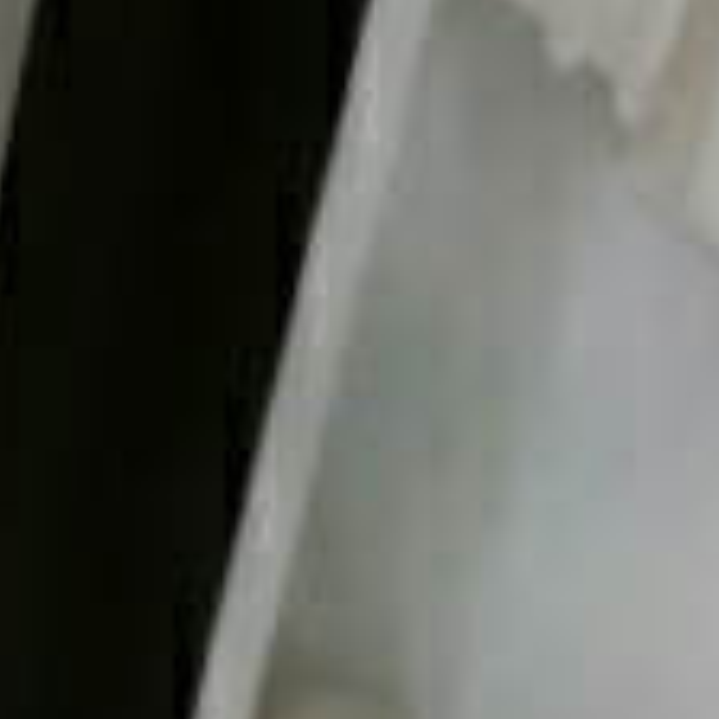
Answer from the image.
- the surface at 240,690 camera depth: 135 millimeters.
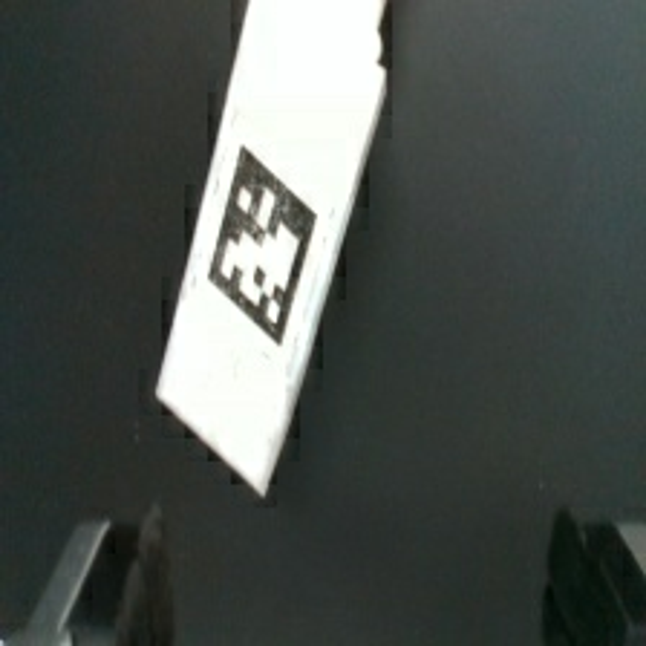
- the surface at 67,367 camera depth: 150 millimeters.
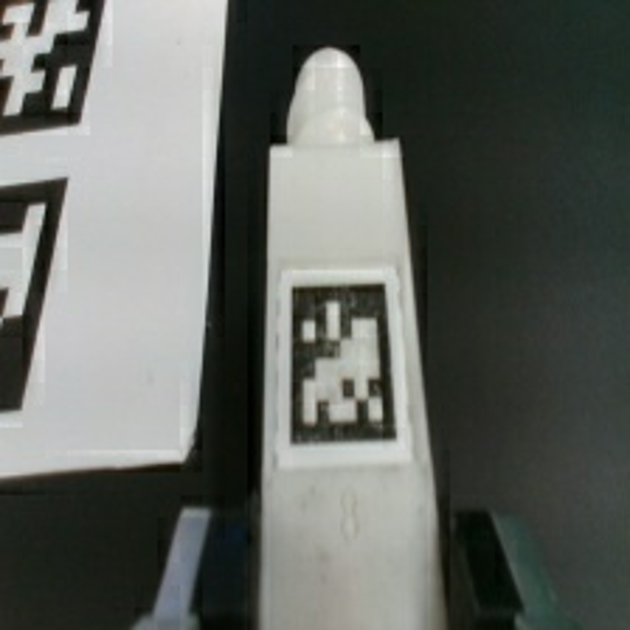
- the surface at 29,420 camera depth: 121 millimeters.
